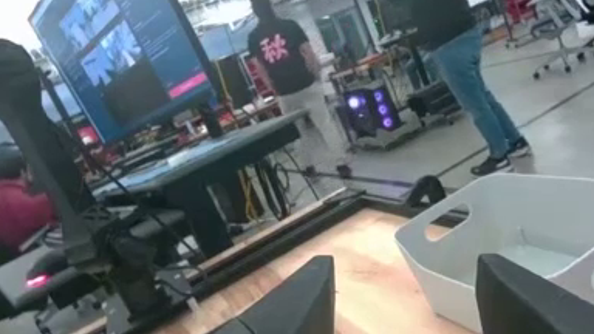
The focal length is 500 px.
Between the spot at x=515, y=78 and the spot at x=548, y=33, how far is it?
a: 0.2m
b: 0.1m
c: 0.3m
d: 0.6m
-> d
Quick one: depth of the spot at x=548, y=33?
a: 5.4m
b: 2.5m
c: 7.9m
d: 3.6m
-> a
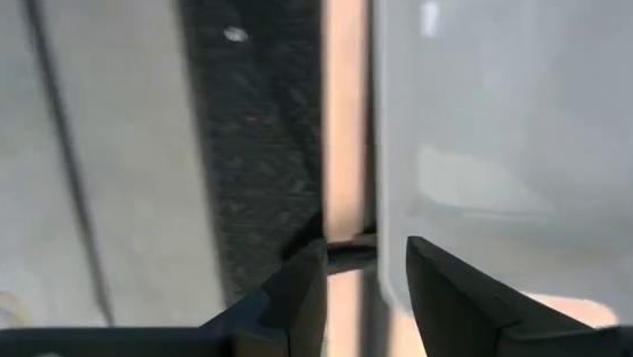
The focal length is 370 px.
Between the spot at x=132, y=84 and the spot at x=580, y=186, how far is it?
a: 0.8m
b: 1.4m
-> b
Quick one: depth of the spot at x=132, y=84?
a: 0.8m
b: 1.3m
-> b
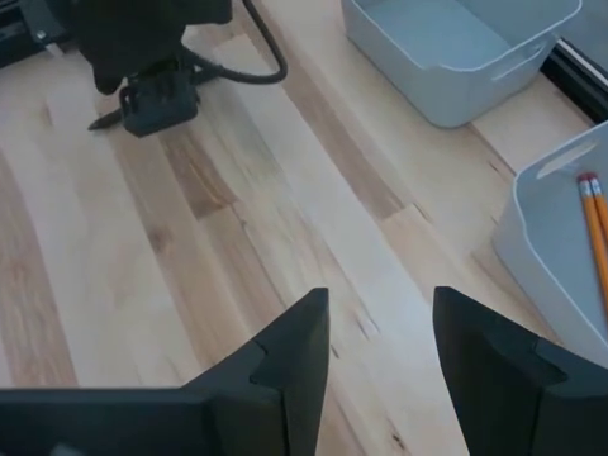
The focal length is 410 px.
Between the spot at x=88, y=405 and the spot at x=74, y=147, how far is it?
a: 0.2m
b: 0.4m
c: 0.3m
d: 0.1m
-> b
Quick one: depth of the spot at x=222, y=357?
a: 0.3m
b: 0.7m
-> a
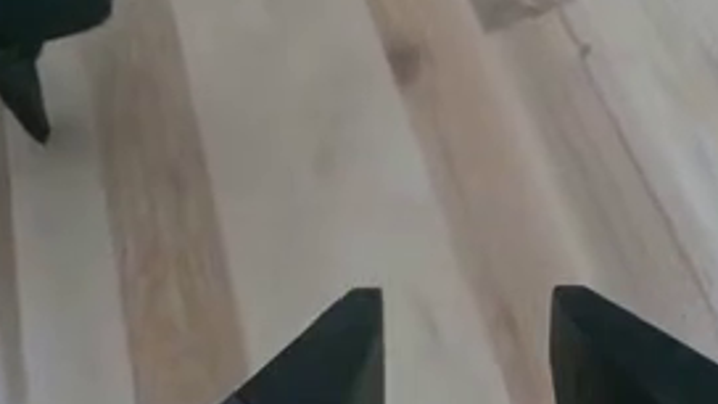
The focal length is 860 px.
Between the spot at x=560, y=233 and the spot at x=40, y=178, how far is it?
a: 0.2m
b: 0.1m
c: 0.5m
d: 1.0m
-> a
Quick one: depth of the spot at x=632, y=233?
a: 0.3m
b: 0.2m
-> a
